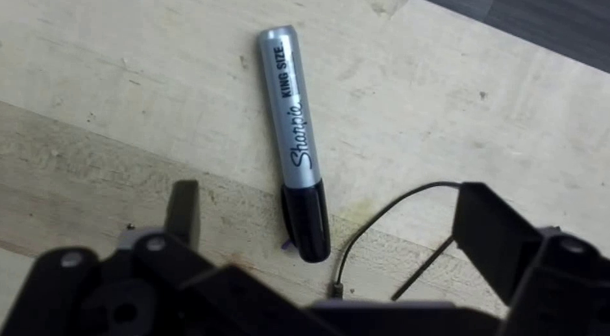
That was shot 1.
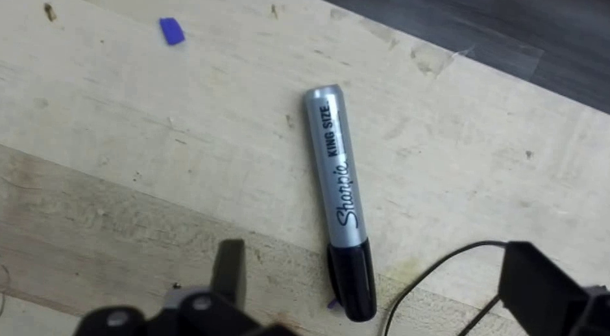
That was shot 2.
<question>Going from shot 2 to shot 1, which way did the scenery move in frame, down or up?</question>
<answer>up</answer>
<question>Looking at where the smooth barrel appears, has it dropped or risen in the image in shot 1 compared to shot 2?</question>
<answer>risen</answer>
